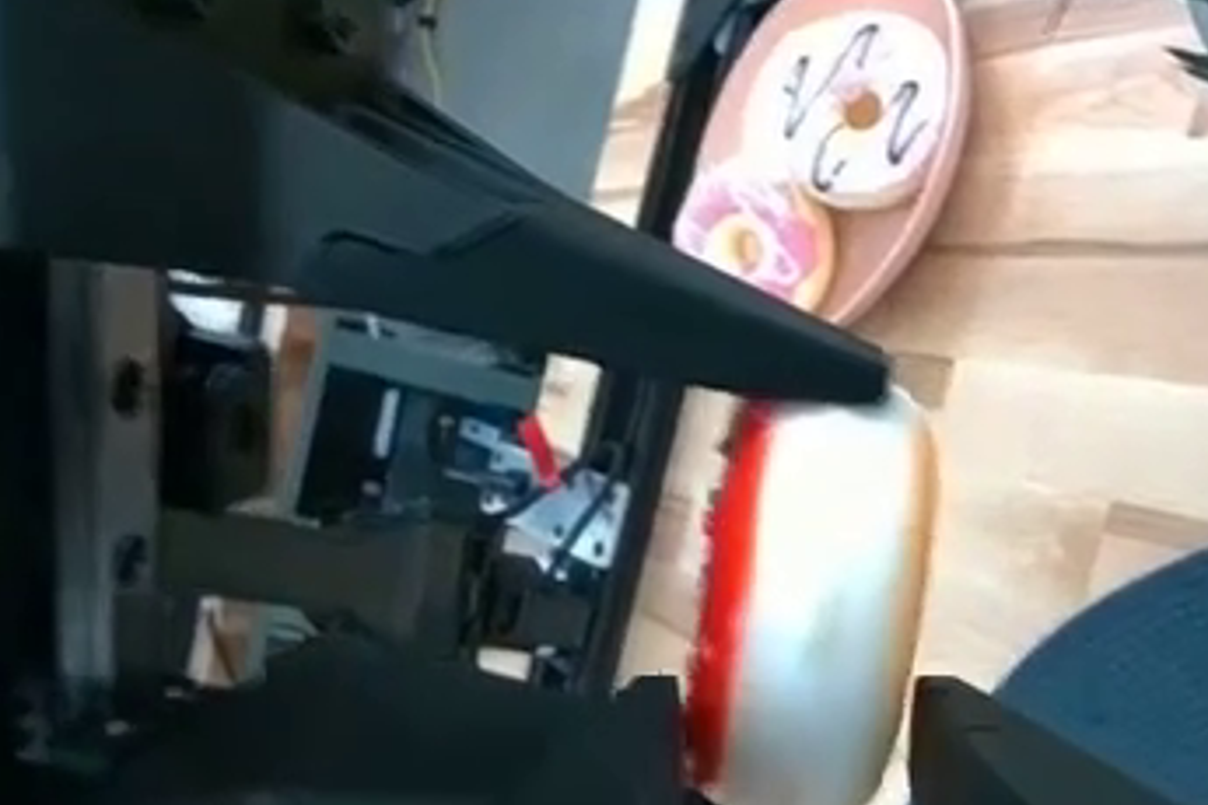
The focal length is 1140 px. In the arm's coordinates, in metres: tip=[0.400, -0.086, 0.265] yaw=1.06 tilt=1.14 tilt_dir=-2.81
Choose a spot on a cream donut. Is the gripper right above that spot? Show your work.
Cream donut: at (821, 516)
Where the gripper would land: (817, 737)
Error right in the picture ≈ 0.015 m
Error up in the picture ≈ 0.016 m
Picture right, in the arm's axes = (cos(yaw), sin(yaw)) = (cos(1.06), sin(1.06)) = (0.489, 0.872)
Picture up, in the arm's axes = (-sin(yaw), cos(yaw)) = (-0.872, 0.489)
Move = error right · picture right + error up · picture up = 0.015 · (0.489, 0.872) + 0.016 · (-0.872, 0.489) = (-0.007, 0.021) m
New position = tip + move = (0.400, -0.086) + (-0.007, 0.021) = (0.393, -0.065) m
Length of the move = √((-0.007)² + 0.021²) = 0.022 m
Lined up (within 0.02 m)? 0.022 ≥ 0.02, so no
